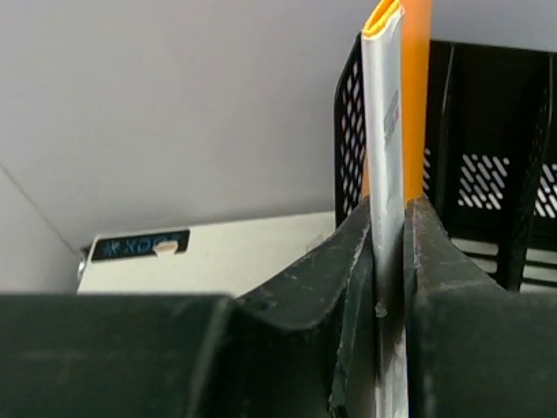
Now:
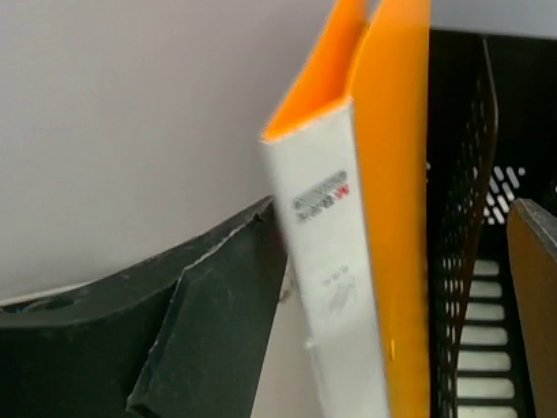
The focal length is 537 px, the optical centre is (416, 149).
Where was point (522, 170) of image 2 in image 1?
[506, 160]
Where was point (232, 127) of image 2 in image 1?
[281, 111]
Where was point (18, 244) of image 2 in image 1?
[133, 189]
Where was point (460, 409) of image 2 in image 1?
hidden
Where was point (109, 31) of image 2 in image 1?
[196, 37]
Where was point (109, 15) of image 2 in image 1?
[196, 25]
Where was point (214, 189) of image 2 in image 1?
[269, 161]
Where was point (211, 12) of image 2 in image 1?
[263, 25]
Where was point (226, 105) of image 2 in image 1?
[276, 94]
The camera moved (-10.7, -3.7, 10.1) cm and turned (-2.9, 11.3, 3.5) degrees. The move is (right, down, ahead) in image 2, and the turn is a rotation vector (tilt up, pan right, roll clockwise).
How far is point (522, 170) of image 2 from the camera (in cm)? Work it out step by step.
Same point in image 1: (506, 160)
Lens distortion: small
Corrected for the turn = (506, 160) rotated by (2.9, -11.3, -3.5) degrees = (399, 131)
Disparity in x = 399 − 522 = -123 px
Pixels from centre = 399 − 416 = -17 px
Depth = (focal length × move right − pixels from centre × move ahead) ÷ disparity = (537 × (-10.7) − (-17) × 10.1) ÷ (-123) = (-5745.9 − (-171.7)) ÷ (-123) = -5574.2 ÷ (-123) = 45.3 cm
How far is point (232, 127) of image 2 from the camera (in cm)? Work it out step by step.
Same point in image 1: (281, 111)
Lens distortion: small
Corrected for the turn = (281, 111) rotated by (2.9, -11.3, -3.5) degrees = (157, 92)
Disparity in x = 157 − 232 = -75 px
Pixels from centre = 157 − 416 = -259 px
Depth = (focal length × move right − pixels from centre × move ahead) ÷ disparity = (537 × (-10.7) − (-259) × 10.1) ÷ (-75) = (-5745.9 − (-2615.9)) ÷ (-75) = -3130 ÷ (-75) = 41.7 cm
